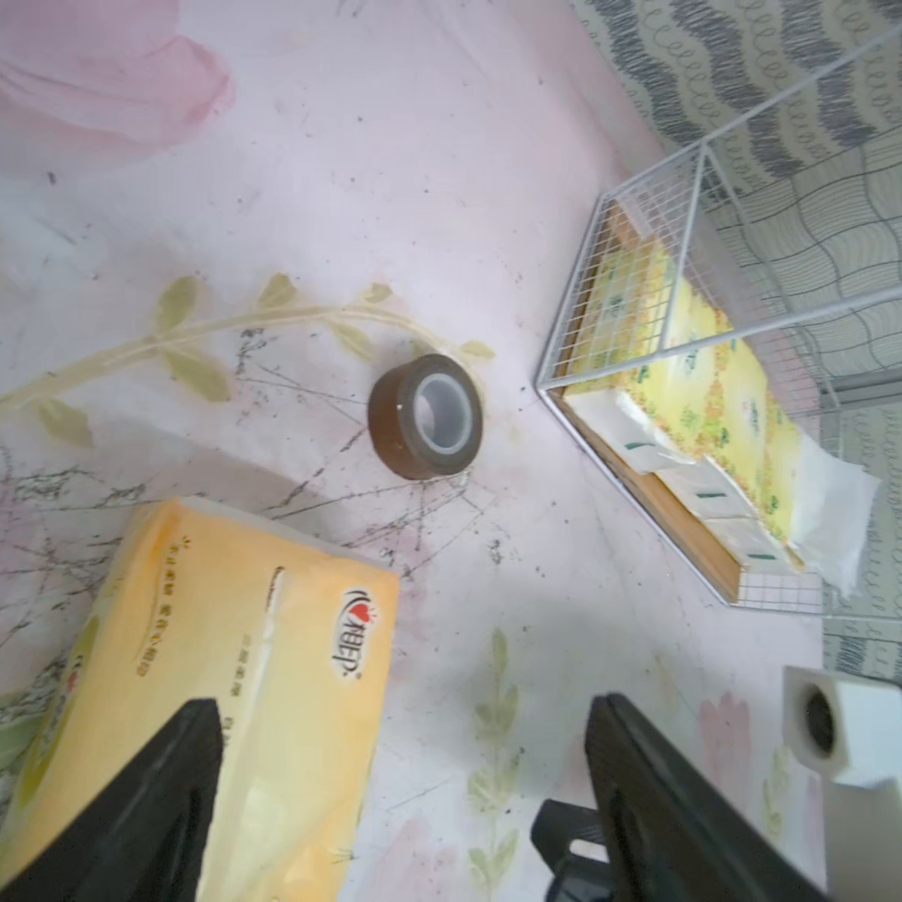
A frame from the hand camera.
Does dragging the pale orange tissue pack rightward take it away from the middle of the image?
no
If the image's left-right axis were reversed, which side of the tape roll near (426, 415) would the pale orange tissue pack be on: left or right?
right
